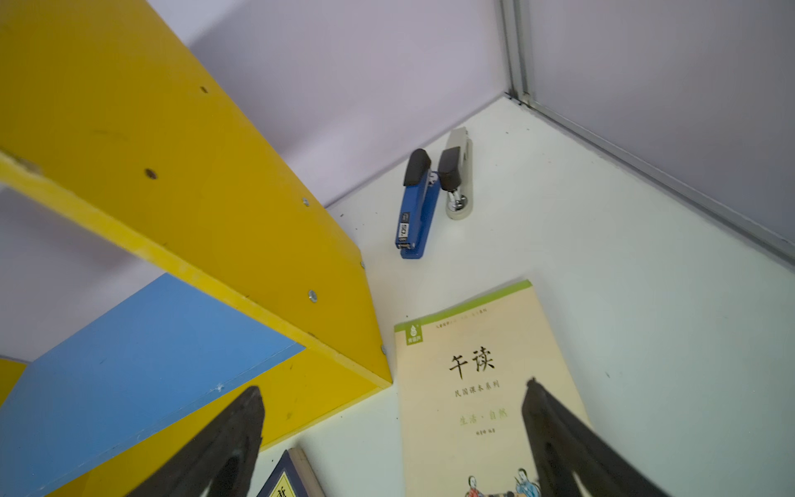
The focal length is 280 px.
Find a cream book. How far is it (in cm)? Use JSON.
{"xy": [473, 351], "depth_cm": 28.4}
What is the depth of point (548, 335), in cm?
26.1
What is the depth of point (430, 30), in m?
0.438
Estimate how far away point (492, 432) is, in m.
0.242
